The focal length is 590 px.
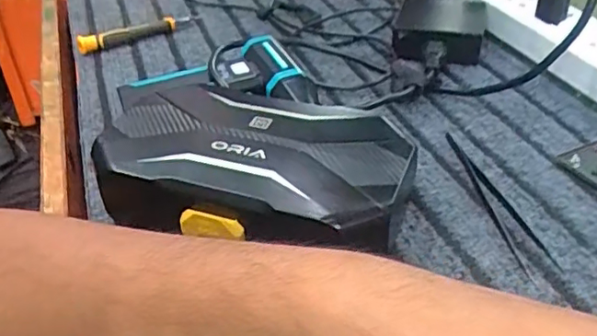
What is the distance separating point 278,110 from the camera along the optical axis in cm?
37.7

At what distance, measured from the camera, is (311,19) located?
0.60 metres

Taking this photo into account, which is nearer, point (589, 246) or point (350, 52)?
point (589, 246)

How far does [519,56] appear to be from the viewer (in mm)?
520

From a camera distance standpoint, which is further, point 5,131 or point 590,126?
point 5,131

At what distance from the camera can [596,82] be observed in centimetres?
45.0

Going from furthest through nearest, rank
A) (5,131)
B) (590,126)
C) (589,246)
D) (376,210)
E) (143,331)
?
(5,131) > (590,126) > (589,246) > (376,210) > (143,331)

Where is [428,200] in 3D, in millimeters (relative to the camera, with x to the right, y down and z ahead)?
(81, 20, 373)

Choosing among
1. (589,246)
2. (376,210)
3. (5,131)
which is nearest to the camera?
(376,210)

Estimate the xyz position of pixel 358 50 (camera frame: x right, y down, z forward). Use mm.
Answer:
(55, -108, 547)

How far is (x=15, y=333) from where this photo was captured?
234 millimetres

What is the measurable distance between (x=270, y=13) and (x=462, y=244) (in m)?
0.35

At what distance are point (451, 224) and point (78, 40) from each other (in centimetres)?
39.3

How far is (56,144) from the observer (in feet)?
1.47

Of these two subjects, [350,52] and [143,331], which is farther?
[350,52]

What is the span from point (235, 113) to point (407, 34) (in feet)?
0.72

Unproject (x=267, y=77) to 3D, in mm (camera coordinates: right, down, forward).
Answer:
(-24, -68, 449)

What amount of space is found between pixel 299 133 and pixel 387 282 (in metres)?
0.17

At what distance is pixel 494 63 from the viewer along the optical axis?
1.711ft

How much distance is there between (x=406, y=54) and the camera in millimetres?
517

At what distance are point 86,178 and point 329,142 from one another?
0.17 m

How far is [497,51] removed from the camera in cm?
52.0

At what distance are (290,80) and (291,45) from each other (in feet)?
0.32
